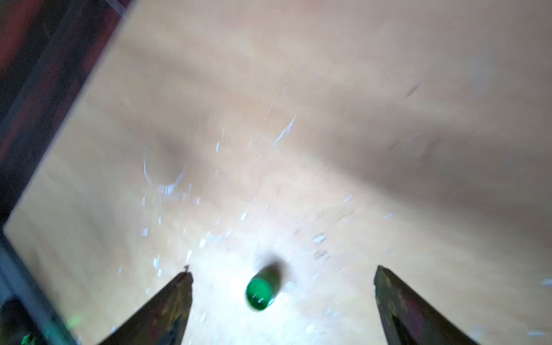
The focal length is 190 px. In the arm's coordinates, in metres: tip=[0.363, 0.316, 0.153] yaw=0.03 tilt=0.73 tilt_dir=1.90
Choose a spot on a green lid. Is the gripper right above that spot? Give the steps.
Green lid: at (257, 291)
Going straight down, the gripper lands at: (310, 245)
Offset right in the picture ≈ -0.055 m
Offset up in the picture ≈ -0.042 m
Picture right, in the arm's axes = (cos(yaw), sin(yaw)) = (cos(0.03), sin(0.03)) = (1.000, 0.030)
Picture up, in the arm's axes = (-sin(yaw), cos(yaw)) = (-0.030, 1.000)
Move = offset right × picture right + offset up × picture up = -0.055 × (1.000, 0.030) + (-0.042) × (-0.030, 1.000) = (-0.054, -0.044) m
Goal = tip + move = (0.363, 0.316) + (-0.054, -0.044) = (0.309, 0.272) m
Distance to move = √((-0.054)² + (-0.044)²) = 0.070 m
Lined up (within 0.02 m)? 0.070 ≥ 0.02, so no
